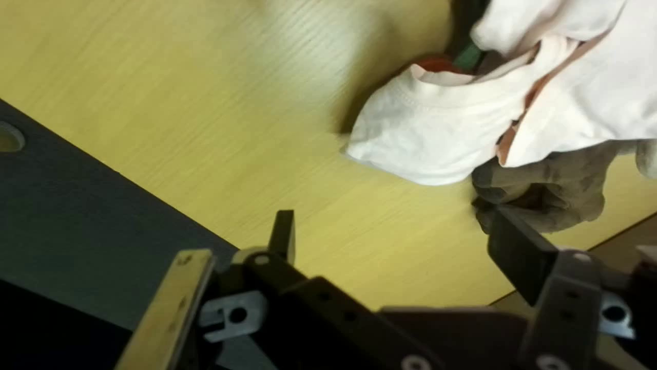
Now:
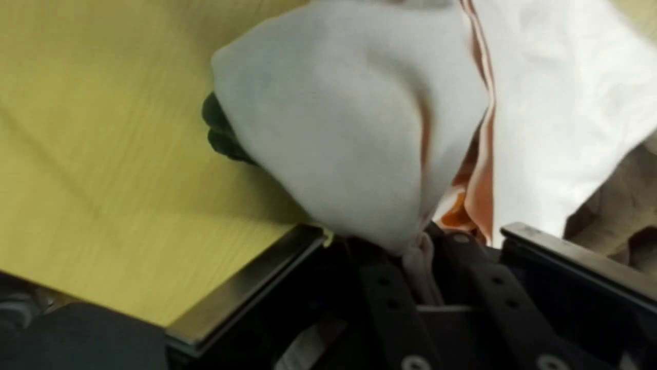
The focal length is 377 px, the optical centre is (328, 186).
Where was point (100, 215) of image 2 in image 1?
[87, 42]
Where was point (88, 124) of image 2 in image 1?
out of view
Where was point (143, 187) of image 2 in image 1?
[141, 28]
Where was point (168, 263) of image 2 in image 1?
[144, 112]
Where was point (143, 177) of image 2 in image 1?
[144, 18]
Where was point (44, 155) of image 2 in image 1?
out of view
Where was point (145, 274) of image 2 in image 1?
[118, 116]
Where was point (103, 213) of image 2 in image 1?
[91, 42]
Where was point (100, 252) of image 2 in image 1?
[76, 81]
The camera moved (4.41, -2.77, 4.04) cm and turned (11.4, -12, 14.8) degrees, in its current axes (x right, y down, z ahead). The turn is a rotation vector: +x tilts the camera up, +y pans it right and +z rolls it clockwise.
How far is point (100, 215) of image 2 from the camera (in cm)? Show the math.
Match in image 1: (87, 42)
Lens distortion: small
Without the rotation = (87, 42) rotated by (-11.4, 12, -14.8) degrees = (177, 179)
Parallax in x = 177 - 100 = 77 px
Pixels from centre = 177 - 328 = -151 px
Depth = (focal length × move right - pixels from centre × move ahead) / parallax = (377 × 4.41 - (-151) × 4.04) / 77 = (1662.57 - (-610.04)) / 77 = 2272.61 / 77 = 29.5 cm
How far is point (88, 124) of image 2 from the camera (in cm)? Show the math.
Match in image 1: out of view, so can't triangulate
Depth ≈ 26.2 cm
